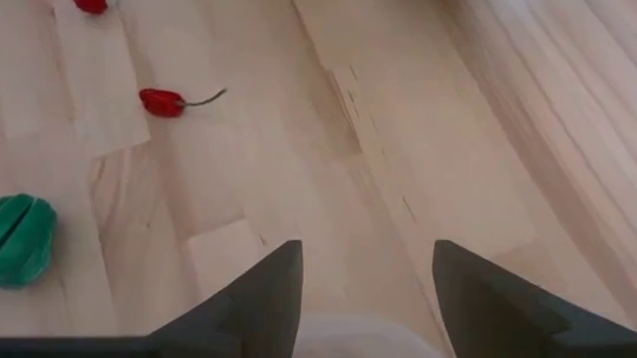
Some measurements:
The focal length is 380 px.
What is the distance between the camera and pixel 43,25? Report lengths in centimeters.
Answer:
31.6 centimeters
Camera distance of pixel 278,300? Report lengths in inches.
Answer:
2.9 inches
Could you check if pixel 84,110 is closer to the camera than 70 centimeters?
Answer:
yes
